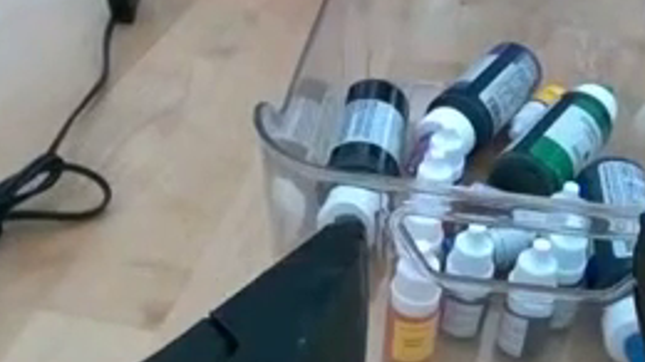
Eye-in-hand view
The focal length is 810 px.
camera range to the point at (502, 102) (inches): 15.7
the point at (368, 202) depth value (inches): 9.7
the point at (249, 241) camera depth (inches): 13.8
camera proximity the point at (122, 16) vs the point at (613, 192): point at (613, 192)
